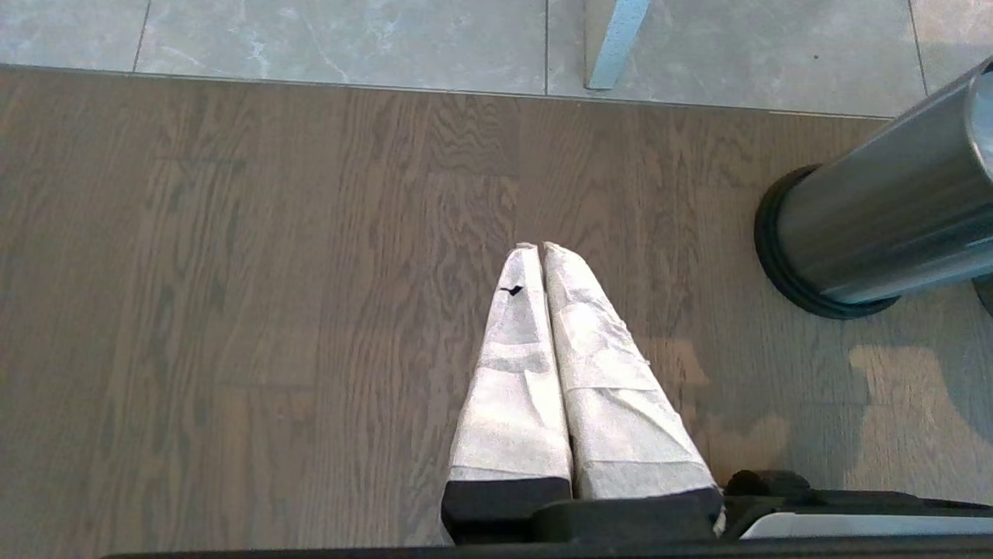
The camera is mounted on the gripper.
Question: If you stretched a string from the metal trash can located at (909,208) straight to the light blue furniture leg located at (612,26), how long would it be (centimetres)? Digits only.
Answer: 39.7

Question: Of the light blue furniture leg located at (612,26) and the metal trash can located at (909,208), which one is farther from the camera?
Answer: light blue furniture leg

